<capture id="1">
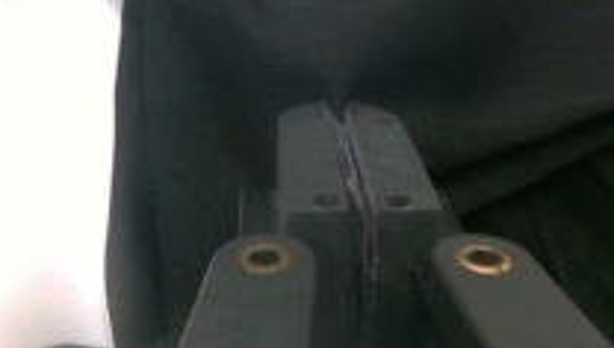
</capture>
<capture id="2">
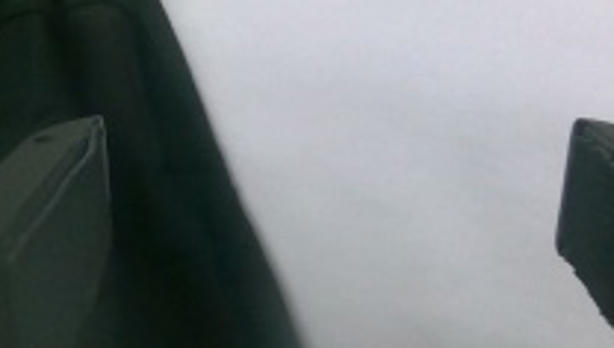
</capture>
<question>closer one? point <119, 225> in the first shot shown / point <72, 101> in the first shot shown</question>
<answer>point <119, 225> in the first shot shown</answer>
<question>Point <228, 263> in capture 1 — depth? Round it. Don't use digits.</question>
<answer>seven centimetres</answer>
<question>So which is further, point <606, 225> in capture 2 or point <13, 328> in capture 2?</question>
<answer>point <606, 225> in capture 2</answer>
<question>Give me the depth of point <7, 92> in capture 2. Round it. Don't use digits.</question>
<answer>seventeen centimetres</answer>
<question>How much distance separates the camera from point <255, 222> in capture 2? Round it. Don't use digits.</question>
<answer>sixteen centimetres</answer>
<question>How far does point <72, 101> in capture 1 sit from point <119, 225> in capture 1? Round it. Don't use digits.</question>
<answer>five centimetres</answer>
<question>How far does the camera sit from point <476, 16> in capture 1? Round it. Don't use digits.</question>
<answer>eighteen centimetres</answer>
